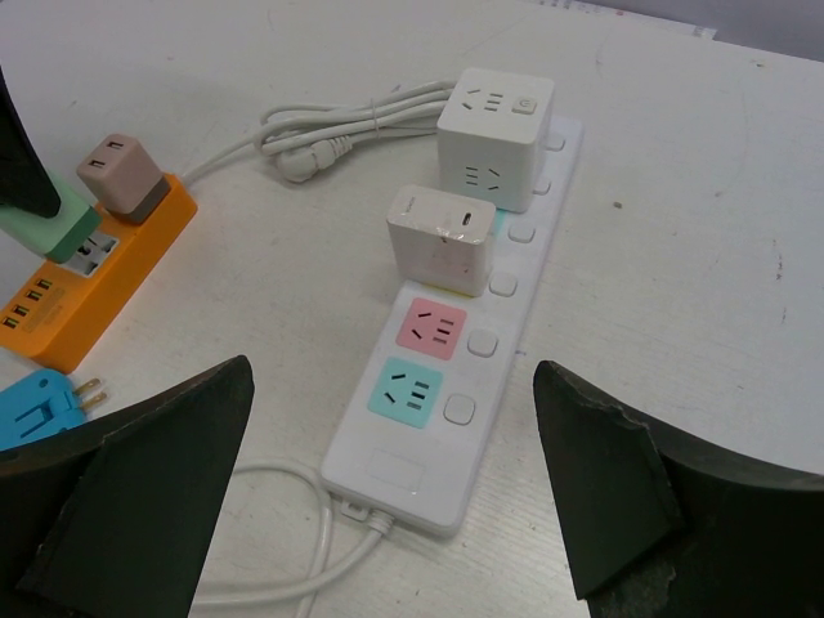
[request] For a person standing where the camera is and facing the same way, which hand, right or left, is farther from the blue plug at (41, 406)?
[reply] right
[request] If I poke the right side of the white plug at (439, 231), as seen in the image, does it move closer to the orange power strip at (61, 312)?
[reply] yes
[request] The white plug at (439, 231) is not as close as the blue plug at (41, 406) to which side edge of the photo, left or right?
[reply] left
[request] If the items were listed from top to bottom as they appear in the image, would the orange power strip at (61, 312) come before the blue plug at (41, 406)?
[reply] yes
